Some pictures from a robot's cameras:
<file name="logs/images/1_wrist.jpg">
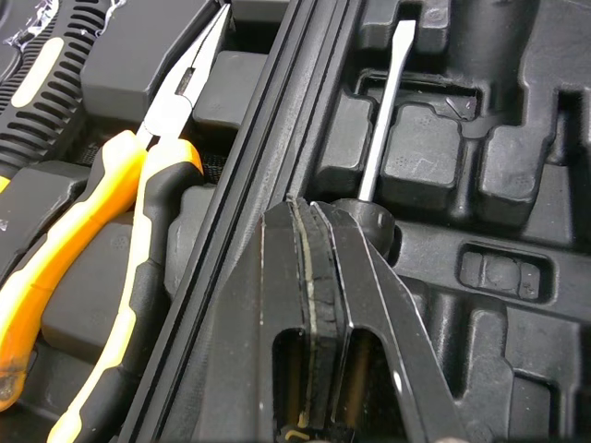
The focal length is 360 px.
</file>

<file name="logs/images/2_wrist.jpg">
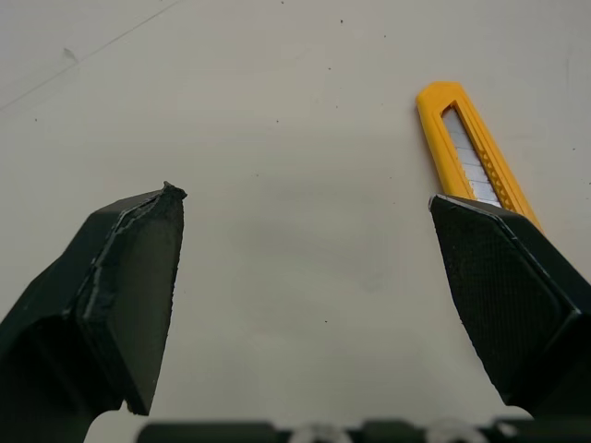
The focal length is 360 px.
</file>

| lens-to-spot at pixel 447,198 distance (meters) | 0.093 |
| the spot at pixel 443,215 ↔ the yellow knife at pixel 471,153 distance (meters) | 0.110 |
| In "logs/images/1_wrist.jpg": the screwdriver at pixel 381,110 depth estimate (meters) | 0.115 |
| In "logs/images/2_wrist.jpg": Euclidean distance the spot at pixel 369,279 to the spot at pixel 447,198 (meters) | 0.065 |
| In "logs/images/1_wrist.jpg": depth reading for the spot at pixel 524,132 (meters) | 0.103 |
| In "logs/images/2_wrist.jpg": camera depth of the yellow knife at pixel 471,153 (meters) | 0.185 |
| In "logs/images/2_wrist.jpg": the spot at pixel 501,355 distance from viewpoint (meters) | 0.070 |
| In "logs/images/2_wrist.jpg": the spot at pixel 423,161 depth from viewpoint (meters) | 0.192 |
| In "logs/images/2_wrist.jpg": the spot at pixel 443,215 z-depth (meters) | 0.094 |
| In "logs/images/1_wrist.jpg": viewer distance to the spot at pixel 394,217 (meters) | 0.113 |
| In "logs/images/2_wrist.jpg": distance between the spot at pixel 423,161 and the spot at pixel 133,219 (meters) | 0.160 |
